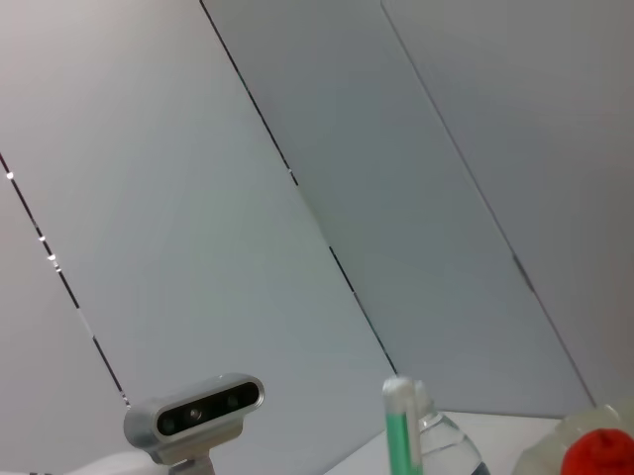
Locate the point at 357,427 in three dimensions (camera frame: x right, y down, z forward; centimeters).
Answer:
(5.6, 31.6, 100.3)

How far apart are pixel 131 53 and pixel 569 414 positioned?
2.733ft

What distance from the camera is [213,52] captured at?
1038 mm

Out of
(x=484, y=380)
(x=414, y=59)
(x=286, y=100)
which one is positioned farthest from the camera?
(x=286, y=100)

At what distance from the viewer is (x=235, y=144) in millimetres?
1020

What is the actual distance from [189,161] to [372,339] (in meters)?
0.43

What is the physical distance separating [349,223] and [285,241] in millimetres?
126

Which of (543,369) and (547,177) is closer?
(547,177)

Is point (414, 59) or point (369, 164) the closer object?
point (414, 59)

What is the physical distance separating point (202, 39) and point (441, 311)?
0.61 metres

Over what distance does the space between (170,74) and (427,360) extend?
2.053 ft

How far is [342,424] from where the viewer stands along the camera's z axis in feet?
3.27

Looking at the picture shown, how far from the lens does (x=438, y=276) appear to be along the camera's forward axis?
2.690ft

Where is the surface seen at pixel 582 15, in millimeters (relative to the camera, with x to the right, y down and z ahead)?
(210, -182, 491)

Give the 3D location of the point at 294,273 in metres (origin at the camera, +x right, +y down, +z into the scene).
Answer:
(-0.049, 0.059, 1.015)

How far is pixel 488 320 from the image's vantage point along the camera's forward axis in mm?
771

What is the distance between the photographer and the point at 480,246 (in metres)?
0.72

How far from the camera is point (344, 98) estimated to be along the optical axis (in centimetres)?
82.0

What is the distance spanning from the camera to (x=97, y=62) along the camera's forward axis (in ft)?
3.15

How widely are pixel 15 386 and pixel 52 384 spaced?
0.151ft

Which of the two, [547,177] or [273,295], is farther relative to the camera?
[273,295]

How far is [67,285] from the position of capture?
0.88 metres

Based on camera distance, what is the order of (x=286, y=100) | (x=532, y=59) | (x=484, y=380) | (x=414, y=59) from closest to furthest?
(x=532, y=59) → (x=414, y=59) → (x=484, y=380) → (x=286, y=100)
